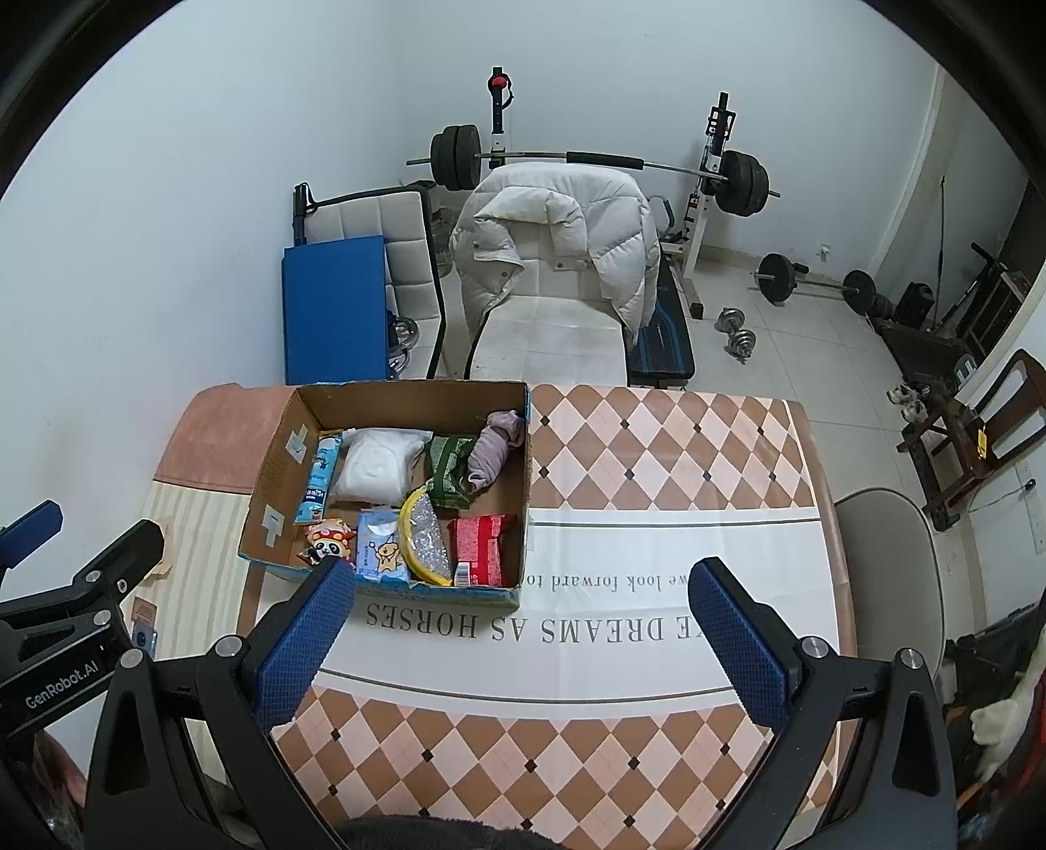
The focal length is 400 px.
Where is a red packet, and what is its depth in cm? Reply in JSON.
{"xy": [481, 546], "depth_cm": 44.1}
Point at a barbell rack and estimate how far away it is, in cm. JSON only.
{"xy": [588, 159], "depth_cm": 138.4}
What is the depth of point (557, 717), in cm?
37.4
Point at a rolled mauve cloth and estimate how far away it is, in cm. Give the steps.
Pixel: (494, 448)
Edges: (475, 493), (514, 411)
Span in pixels = sqrt((514 - 475)**2 + (493 - 411)**2) = 91 px
True span ~ 11.1 cm
Distance from the camera = focal length * true span / span in pixels = 400 * 11.1 / 91 = 48.8 cm
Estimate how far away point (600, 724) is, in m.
0.367
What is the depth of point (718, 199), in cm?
144.4
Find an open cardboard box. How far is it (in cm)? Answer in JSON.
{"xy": [278, 458], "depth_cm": 46.3}
